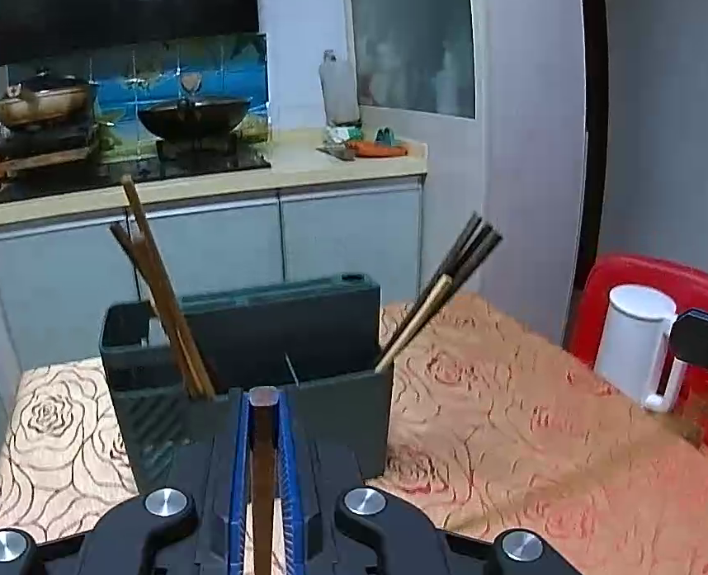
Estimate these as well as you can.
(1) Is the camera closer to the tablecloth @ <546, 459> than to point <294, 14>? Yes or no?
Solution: yes
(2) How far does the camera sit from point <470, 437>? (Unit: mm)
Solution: I'd estimate 472 millimeters.
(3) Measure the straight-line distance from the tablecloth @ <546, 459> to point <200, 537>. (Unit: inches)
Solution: Looks like 17.3 inches.
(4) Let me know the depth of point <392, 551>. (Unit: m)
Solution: Point <392, 551> sits about 0.069 meters away.
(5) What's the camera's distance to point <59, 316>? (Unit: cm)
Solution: Roughly 110.1 centimeters.
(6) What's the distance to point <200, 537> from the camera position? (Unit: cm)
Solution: Approximately 7.2 centimeters.
